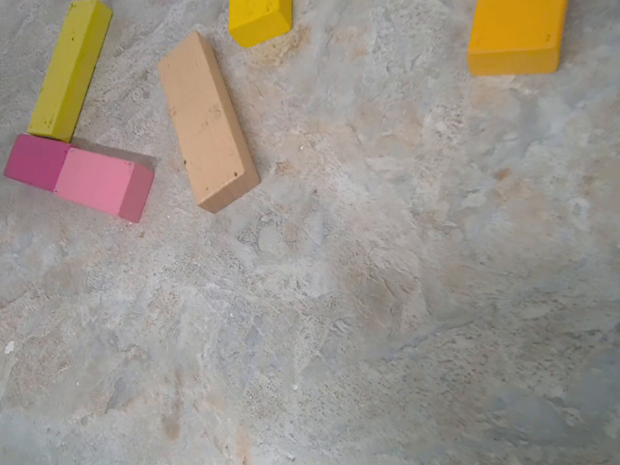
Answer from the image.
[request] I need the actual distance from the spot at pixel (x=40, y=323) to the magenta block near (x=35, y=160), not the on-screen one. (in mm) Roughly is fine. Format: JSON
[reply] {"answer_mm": 96}
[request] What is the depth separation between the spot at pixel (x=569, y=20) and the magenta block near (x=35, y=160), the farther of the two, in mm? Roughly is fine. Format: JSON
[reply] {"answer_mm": 104}
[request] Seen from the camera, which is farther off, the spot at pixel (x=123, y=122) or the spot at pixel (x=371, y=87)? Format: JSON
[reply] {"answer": "spot at pixel (x=123, y=122)"}
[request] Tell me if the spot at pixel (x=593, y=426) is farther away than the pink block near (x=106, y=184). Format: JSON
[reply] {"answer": false}
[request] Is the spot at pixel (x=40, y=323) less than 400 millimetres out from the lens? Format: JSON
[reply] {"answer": true}
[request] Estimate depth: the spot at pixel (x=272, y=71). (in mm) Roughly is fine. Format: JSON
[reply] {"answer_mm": 233}
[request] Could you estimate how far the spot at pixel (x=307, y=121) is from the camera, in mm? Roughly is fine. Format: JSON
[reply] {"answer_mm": 217}
